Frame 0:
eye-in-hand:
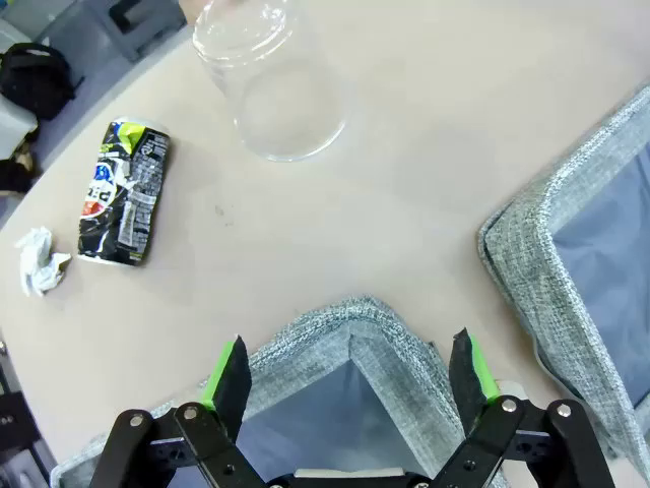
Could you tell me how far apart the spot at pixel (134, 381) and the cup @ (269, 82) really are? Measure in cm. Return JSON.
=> {"result_cm": 26.4}
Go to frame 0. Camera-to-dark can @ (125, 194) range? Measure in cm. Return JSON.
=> {"result_cm": 24.0}
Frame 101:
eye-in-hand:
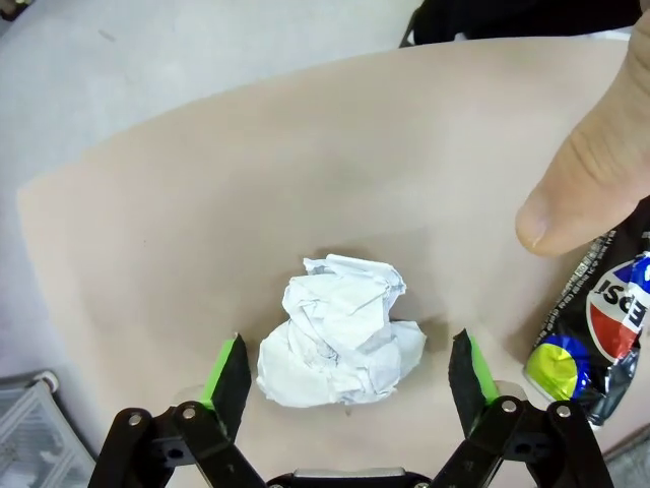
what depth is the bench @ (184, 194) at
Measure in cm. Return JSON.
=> {"result_cm": 13.3}
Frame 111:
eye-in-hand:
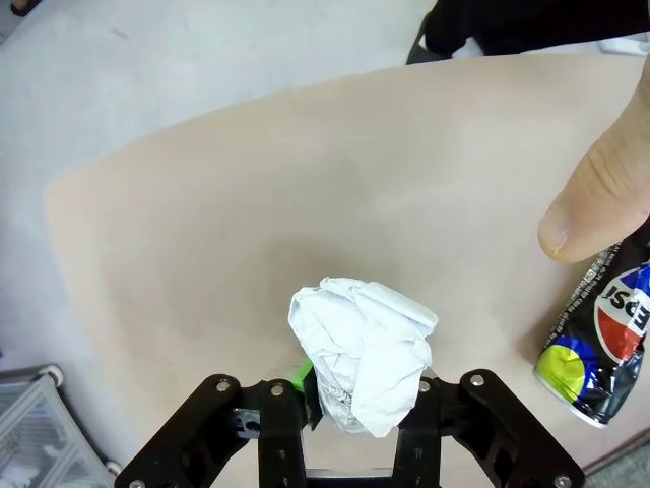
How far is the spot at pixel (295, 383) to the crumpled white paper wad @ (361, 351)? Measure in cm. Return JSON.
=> {"result_cm": 2.5}
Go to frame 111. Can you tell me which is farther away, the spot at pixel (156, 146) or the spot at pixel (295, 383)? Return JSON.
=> {"result": "spot at pixel (156, 146)"}
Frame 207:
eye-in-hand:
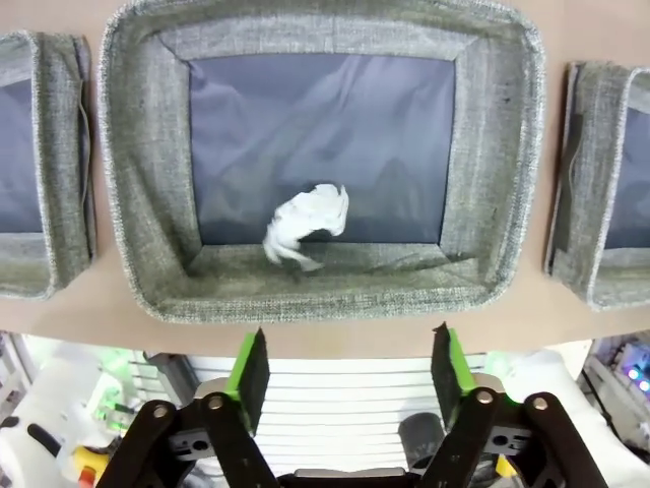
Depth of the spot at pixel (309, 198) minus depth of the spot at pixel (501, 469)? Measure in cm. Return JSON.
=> {"result_cm": -33.1}
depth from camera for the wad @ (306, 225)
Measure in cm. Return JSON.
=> {"result_cm": 29.0}
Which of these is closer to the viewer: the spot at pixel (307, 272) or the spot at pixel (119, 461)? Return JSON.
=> {"result": "spot at pixel (119, 461)"}
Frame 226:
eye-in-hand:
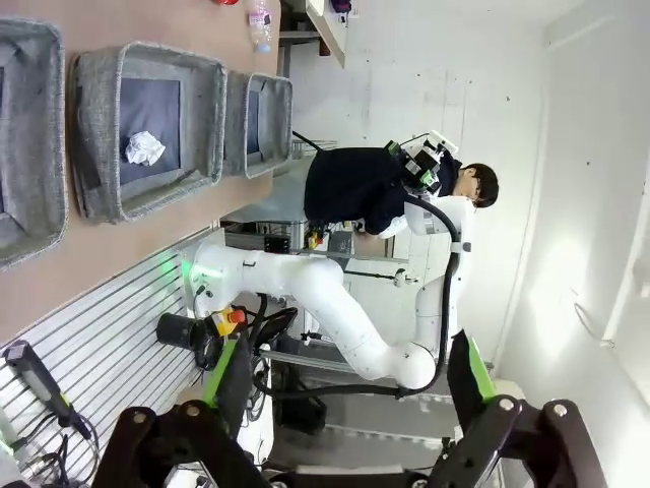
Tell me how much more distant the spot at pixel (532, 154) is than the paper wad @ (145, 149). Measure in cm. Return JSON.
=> {"result_cm": 275.6}
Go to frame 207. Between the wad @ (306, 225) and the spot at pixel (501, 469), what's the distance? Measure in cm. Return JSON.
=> {"result_cm": 68.3}
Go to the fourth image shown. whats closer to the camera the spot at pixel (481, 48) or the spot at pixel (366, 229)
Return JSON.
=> {"result": "spot at pixel (481, 48)"}
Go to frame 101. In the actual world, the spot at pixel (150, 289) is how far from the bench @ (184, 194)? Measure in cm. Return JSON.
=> {"result_cm": 4.3}
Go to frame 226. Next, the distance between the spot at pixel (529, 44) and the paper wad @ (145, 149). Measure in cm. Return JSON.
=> {"result_cm": 376.2}
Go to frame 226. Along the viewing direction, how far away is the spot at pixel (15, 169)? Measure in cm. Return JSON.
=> {"result_cm": 27.9}
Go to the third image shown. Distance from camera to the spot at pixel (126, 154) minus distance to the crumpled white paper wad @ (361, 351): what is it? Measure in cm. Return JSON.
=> {"result_cm": 3.0}
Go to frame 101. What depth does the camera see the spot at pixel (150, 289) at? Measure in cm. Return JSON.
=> {"result_cm": 14.0}
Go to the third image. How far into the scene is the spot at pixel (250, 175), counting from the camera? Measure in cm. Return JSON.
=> {"result_cm": 13.9}
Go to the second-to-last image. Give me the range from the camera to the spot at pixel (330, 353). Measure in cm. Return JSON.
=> {"result_cm": 36.2}
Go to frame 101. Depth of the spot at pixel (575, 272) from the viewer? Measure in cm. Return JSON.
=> {"result_cm": 14.6}
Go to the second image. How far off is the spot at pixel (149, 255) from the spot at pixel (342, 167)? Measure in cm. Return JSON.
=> {"result_cm": 8.4}
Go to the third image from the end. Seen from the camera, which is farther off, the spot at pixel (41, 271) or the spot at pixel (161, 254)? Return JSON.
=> {"result": "spot at pixel (41, 271)"}
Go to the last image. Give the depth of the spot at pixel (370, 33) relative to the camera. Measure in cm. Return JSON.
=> {"result_cm": 308.3}
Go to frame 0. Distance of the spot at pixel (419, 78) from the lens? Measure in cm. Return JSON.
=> {"result_cm": 24.9}
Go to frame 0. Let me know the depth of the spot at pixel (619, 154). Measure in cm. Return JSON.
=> {"result_cm": 20.8}
